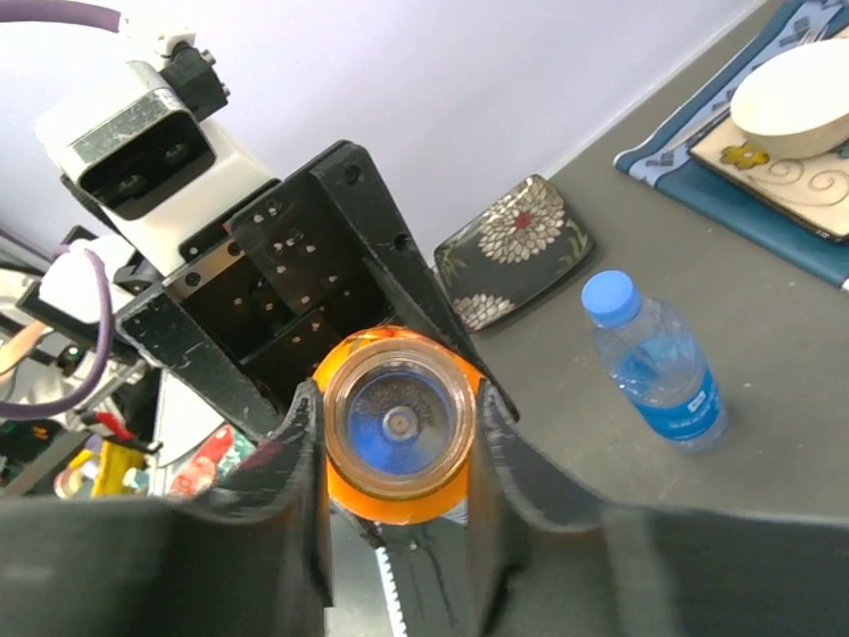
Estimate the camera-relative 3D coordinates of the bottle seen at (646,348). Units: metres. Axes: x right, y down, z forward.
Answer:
[0.146, 0.017, 0.341]
